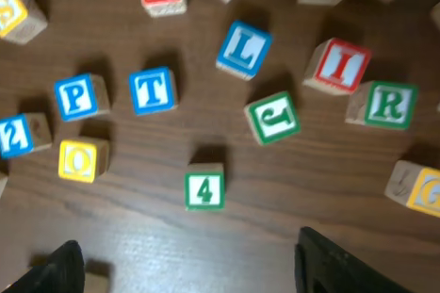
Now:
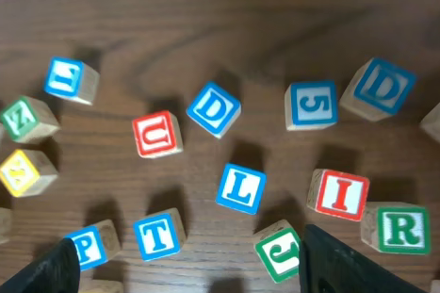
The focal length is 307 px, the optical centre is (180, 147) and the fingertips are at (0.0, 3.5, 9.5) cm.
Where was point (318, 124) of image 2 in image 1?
out of view
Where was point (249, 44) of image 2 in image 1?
out of view
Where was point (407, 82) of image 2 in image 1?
out of view
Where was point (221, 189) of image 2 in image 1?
[224, 49]
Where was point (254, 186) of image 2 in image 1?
[258, 48]
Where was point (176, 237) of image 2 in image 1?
[171, 94]
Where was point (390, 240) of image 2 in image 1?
[375, 114]
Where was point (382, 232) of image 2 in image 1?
[370, 106]
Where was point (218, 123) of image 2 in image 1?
out of view
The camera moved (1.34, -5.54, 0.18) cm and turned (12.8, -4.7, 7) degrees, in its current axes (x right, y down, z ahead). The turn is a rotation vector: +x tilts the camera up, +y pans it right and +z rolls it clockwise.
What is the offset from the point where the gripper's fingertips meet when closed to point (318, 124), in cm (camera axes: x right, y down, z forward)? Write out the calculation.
Match in image 1: out of view, so can't triangulate
Depth ~ 21.3 cm
Right of the camera = (x - centre x) * depth / focal length = (318 - 180) * 21.3 / 307 = 9.6 cm
Down from the camera = (y - centre y) * depth / focal length = (124 - 147) * 21.3 / 307 = -1.6 cm
Offset = (right, down, depth) - fingertips = (9.6, -1.6, 21.3) - (0.0, 3.5, 9.5) = (9.6, -5.1, 11.8) cm
Would closing now pinch that exact spot? no
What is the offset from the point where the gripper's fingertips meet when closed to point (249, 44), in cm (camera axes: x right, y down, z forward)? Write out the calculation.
Match in image 1: out of view, so can't triangulate
Depth ~ 25.5 cm
Right of the camera = (x - centre x) * depth / focal length = (249 - 180) * 25.5 / 307 = 5.7 cm
Down from the camera = (y - centre y) * depth / focal length = (44 - 147) * 25.5 / 307 = -8.6 cm
Offset = (right, down, depth) - fingertips = (5.7, -8.6, 25.5) - (0.0, 3.5, 9.5) = (5.7, -12.1, 16.0) cm
Would closing now pinch that exact spot? no
